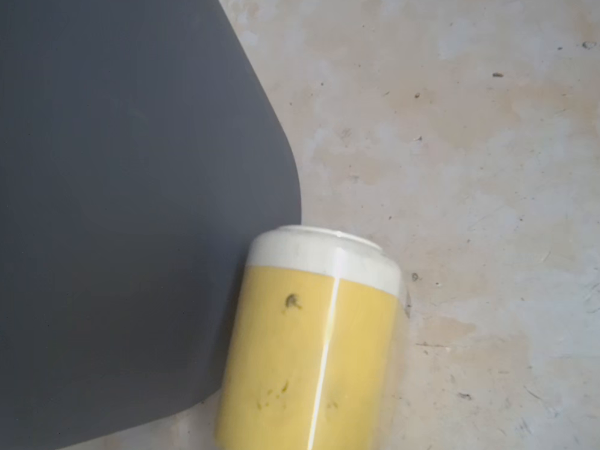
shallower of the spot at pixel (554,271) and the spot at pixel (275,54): spot at pixel (554,271)
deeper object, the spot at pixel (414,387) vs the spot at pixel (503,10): spot at pixel (503,10)
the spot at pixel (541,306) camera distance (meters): 0.163
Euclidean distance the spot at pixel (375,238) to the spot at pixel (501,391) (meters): 0.076
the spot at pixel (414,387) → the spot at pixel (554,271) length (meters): 0.070
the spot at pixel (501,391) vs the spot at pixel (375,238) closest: spot at pixel (501,391)
